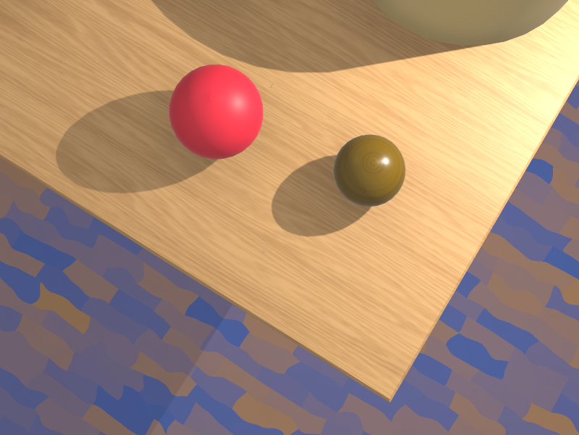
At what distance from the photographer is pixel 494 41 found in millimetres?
599

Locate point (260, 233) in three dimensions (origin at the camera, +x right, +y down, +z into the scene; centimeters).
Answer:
(-2.2, 1.1, 57.8)

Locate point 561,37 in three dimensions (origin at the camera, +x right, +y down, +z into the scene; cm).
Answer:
(21.0, -13.9, 60.5)

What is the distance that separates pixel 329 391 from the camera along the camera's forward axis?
4.380ft

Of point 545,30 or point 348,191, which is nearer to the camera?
point 348,191

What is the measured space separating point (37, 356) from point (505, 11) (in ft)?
3.470

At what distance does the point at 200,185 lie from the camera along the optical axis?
0.583 metres

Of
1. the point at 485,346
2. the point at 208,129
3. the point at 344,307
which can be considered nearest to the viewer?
the point at 208,129

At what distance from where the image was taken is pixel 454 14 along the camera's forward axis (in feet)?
1.800

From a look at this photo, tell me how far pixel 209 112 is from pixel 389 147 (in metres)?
0.126

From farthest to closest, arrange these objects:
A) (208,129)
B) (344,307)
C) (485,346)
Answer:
(485,346) > (344,307) > (208,129)

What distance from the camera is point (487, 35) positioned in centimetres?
58.1

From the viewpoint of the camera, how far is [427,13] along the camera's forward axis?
0.562 metres

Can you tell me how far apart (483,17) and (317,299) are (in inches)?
9.09

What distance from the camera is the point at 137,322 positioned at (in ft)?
4.426

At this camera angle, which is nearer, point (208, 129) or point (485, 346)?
point (208, 129)

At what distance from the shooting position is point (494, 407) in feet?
4.379

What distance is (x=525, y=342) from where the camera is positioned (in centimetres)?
135.2

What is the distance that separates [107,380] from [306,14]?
90.7 cm

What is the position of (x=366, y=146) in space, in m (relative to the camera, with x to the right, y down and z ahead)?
(0.053, -0.049, 0.540)

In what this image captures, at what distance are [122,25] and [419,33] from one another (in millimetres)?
228

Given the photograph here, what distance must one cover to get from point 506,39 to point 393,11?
0.294 feet
